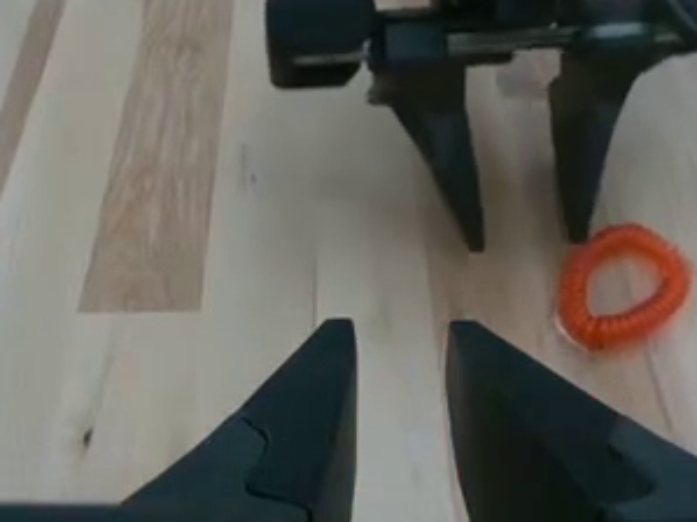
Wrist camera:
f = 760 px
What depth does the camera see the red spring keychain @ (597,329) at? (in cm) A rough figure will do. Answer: 27 cm.
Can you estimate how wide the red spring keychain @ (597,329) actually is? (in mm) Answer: 41 mm.
